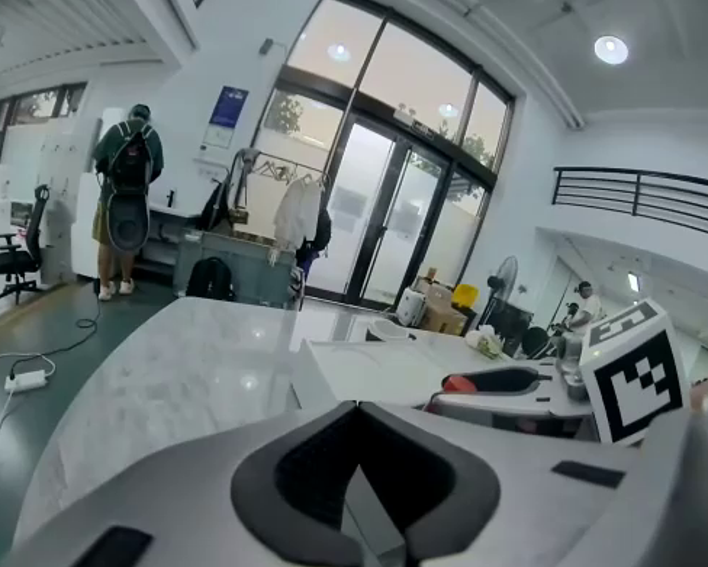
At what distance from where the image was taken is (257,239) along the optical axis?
2.478m

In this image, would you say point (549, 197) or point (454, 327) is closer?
point (454, 327)

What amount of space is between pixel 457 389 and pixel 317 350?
0.184 meters

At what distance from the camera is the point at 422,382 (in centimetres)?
30.8

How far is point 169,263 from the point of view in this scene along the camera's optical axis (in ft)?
6.513

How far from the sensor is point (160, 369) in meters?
0.235

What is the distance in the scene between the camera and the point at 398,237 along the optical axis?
3115 mm

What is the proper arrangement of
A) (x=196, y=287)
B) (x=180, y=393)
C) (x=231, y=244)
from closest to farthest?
(x=180, y=393), (x=196, y=287), (x=231, y=244)

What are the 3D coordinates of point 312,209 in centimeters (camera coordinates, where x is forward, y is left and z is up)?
(226.1, 43.8, 78.9)

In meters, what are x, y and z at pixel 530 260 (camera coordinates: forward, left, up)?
(3.581, -3.417, 0.489)

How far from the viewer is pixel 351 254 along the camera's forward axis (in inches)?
118.79

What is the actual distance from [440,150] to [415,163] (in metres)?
0.453

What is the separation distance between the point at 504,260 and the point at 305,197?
11.113ft

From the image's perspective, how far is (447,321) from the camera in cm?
273.8

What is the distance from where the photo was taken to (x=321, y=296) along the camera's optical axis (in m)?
3.071

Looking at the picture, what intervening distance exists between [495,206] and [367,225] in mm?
2243

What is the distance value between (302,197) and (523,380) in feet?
8.070

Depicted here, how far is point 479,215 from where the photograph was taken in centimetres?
340.8

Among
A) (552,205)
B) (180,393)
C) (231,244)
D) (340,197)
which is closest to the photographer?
(180,393)

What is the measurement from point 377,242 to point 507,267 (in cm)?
223.1

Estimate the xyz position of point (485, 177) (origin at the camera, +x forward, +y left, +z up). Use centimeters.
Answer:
(314.9, -216.5, 178.6)

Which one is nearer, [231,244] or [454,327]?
[231,244]
